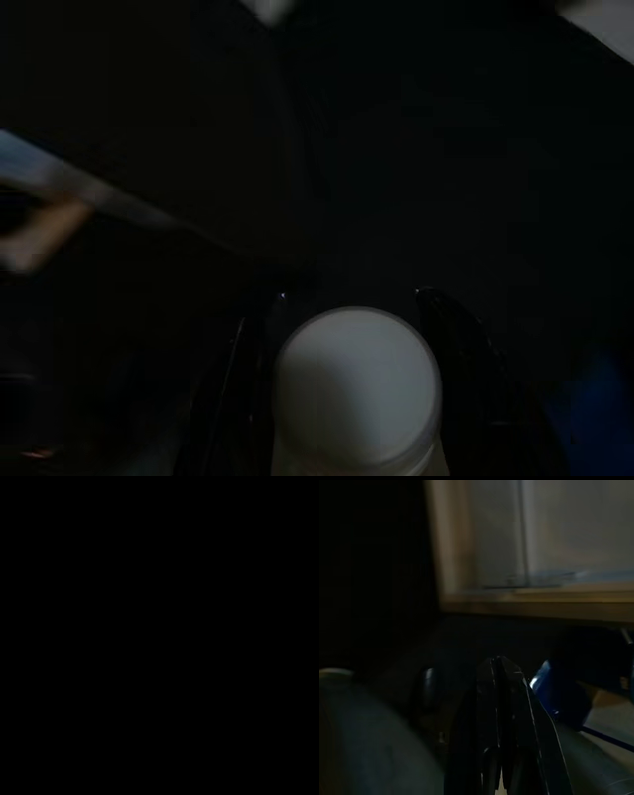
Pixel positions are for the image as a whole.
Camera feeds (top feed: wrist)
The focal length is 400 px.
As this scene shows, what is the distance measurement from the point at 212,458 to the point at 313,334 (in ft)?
0.10

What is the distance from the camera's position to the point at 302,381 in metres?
0.08

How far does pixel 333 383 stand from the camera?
80 mm

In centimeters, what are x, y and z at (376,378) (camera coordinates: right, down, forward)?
(1.2, 2.9, 8.1)

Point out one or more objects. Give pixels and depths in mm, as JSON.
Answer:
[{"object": "white round-topped container", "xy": [356, 381], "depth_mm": 80}]

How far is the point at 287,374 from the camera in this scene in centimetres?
8.2

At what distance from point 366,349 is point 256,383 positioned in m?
0.02

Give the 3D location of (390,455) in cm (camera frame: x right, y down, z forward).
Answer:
(1.3, 3.9, 7.0)

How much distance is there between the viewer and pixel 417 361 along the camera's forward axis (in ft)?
0.27

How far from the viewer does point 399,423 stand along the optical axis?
0.242 feet

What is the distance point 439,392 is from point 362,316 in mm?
22

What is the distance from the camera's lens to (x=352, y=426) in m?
0.07

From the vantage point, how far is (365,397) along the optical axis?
0.256 ft

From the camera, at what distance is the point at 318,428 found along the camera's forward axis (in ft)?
0.25
